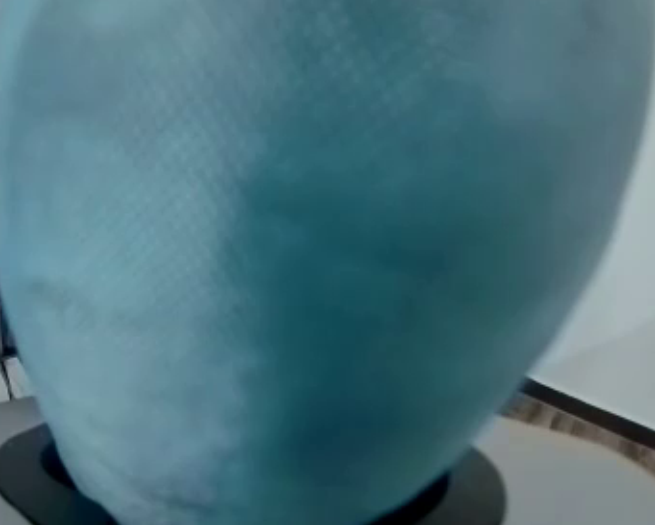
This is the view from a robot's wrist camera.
> How far from the camera would you say the blue fabric mass located at (x=308, y=137) is? Report lengths in inches.
2.5 inches.
> Determine whether the surface at (x=283, y=35) is located at a distance greater than 1.6 inches from the camera. Yes or no?
Yes.
> Kindly provide the distance between the blue fabric mass located at (x=308, y=137) and the surface at (x=73, y=208). Report lengths in inches.
2.4 inches.
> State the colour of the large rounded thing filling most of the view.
It is a teal blue, darker towards the middle and right.
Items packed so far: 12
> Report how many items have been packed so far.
12 items
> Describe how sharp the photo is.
The photo is soft and rather blurry, with little fine detail.
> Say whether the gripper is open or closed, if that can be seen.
It can't be told, because something large blocks the view of where the gripper would be.
> Compute the depth of the surface at (x=458, y=293) in camera coordinates. Report lengths in inches.
3.0 inches.
